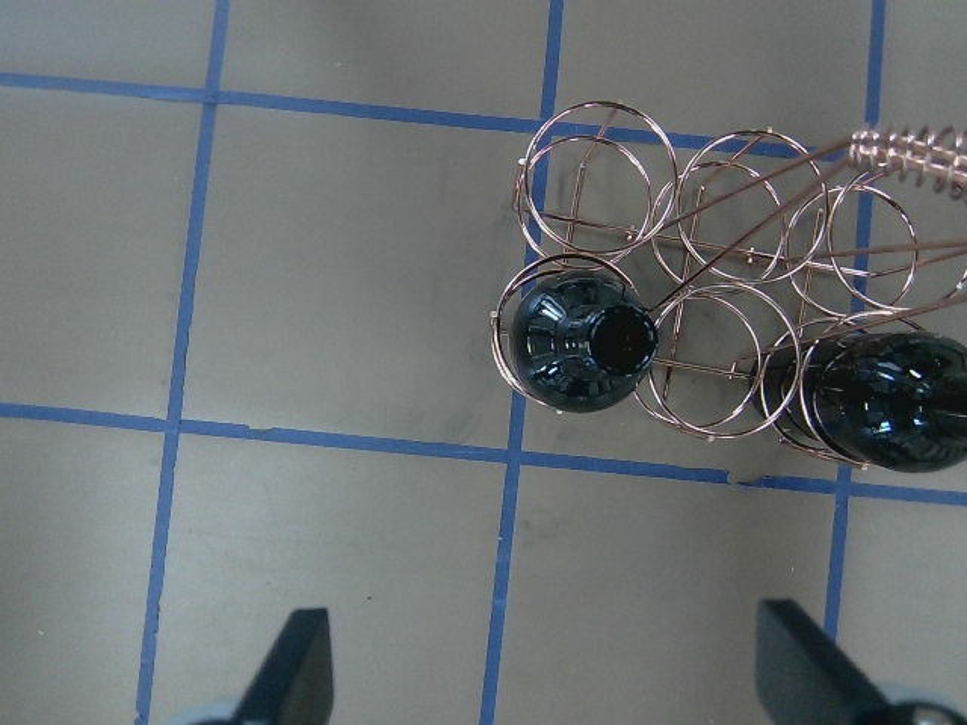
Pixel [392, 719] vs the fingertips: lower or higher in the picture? lower
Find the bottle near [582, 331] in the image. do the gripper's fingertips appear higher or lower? lower
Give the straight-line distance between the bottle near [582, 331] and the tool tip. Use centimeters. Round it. 12 centimeters
